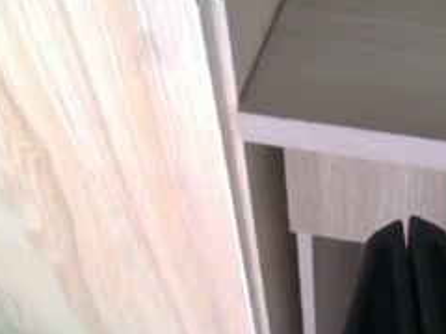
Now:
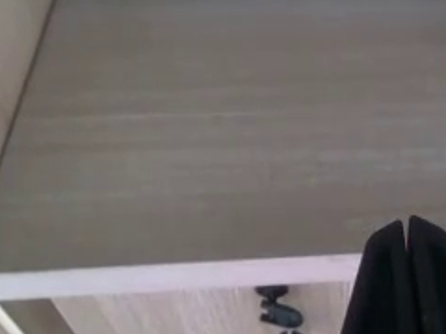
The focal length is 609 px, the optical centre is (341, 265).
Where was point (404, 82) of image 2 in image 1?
out of view
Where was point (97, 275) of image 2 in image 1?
[336, 136]
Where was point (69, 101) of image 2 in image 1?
[323, 0]
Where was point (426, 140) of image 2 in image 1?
out of view
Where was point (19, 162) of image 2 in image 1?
[281, 38]
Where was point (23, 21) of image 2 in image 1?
out of view
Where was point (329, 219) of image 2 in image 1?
out of view
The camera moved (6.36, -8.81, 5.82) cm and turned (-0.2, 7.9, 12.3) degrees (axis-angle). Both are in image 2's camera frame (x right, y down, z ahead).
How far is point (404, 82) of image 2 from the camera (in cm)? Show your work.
In image 1: out of view, so can't triangulate
Depth by eye: about 45.3 cm
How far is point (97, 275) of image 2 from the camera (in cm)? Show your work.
In image 1: (336, 136)
Lens distortion: small
With the camera's turn undone = (336, 136) rotated by (0.2, -7.9, -12.3) degrees = (224, 145)
Parallax in y = 145 - 275 = -130 px
Pixels from centre = 145 - 265 = -120 px
Depth = (focal length * move down - pixels from centre * move ahead) / parallax = (609 * (-8.81) - (-120) * 5.82) / (-130) = (-5365.29 - (-698.4)) / (-130) = -4666.89 / (-130) = 35.9 cm
